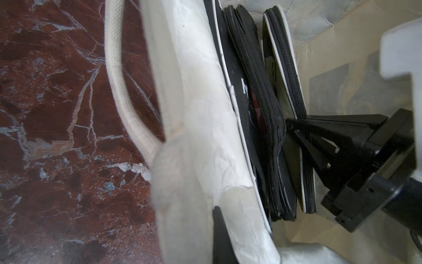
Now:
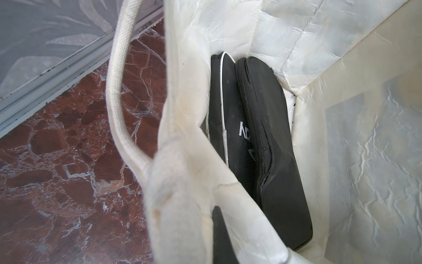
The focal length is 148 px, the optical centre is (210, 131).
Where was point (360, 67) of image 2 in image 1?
[351, 30]
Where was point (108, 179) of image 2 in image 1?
[49, 138]
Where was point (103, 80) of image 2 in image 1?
[40, 5]
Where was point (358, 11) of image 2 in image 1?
out of view
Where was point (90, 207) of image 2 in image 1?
[18, 174]
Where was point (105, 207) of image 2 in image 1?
[43, 175]
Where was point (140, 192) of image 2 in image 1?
[98, 157]
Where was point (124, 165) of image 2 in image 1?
[75, 123]
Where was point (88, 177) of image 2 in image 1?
[14, 133]
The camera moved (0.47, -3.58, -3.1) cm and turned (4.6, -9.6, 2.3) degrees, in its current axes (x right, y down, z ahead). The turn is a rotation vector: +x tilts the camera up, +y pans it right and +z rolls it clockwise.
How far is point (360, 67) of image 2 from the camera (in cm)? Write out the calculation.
Match in image 1: (351, 30)
Lens distortion: small, but non-square pixels can throw off triangulation
Estimated depth ≈ 19.9 cm
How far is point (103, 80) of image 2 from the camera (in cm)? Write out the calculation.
Match in image 1: (40, 5)
Lens distortion: small, but non-square pixels can throw off triangulation
Estimated depth ≈ 24.0 cm
